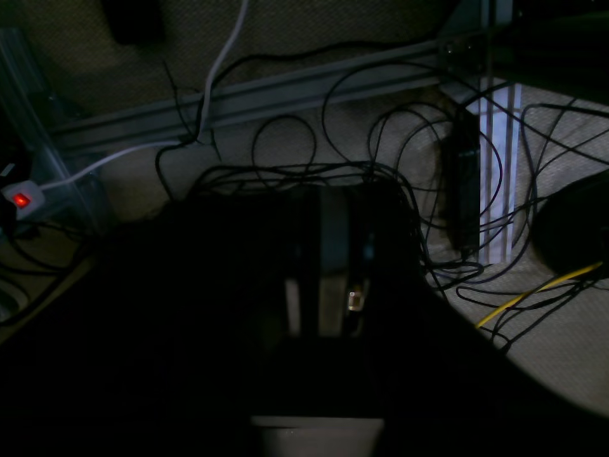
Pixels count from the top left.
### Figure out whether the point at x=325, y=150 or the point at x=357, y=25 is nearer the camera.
Pretty sure it's the point at x=357, y=25.

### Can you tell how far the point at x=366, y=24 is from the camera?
The depth is 21.8 inches.

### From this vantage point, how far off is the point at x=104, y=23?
Roughly 24.5 inches from the viewpoint.

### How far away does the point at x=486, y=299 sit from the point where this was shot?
Looks like 29.1 inches.

